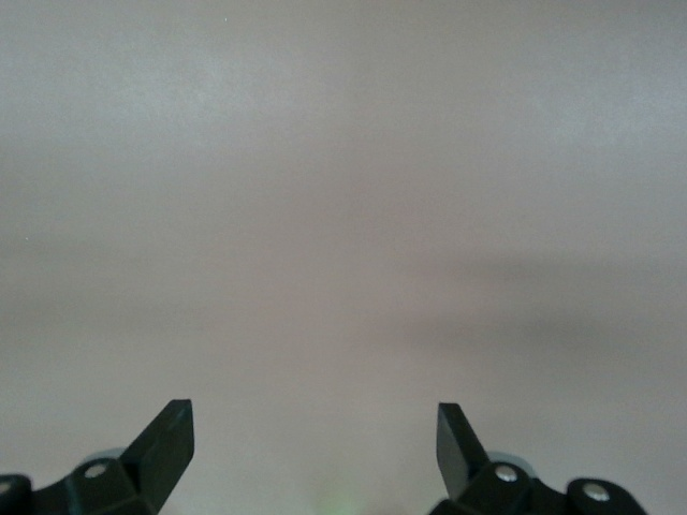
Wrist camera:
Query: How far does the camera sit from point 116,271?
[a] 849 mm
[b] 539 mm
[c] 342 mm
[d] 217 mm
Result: [b]
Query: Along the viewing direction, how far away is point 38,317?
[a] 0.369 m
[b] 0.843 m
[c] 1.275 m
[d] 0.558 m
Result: [d]
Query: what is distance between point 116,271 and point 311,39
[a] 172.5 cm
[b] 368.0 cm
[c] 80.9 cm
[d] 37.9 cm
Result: [d]
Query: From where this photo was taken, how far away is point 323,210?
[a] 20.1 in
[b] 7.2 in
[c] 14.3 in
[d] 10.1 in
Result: [a]
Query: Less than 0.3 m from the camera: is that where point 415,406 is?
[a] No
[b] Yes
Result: [a]
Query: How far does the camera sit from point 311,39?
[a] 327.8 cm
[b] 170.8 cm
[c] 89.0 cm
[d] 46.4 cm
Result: [d]
